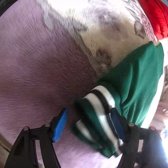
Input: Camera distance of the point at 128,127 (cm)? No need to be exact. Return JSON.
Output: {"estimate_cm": 7}
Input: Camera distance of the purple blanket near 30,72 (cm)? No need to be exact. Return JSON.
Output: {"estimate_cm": 10}
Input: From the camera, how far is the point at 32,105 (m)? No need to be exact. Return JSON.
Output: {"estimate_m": 0.11}
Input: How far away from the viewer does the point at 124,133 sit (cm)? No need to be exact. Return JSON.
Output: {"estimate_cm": 6}
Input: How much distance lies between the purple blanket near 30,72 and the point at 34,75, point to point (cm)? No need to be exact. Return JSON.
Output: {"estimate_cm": 1}
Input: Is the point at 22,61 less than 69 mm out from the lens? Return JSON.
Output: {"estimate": false}
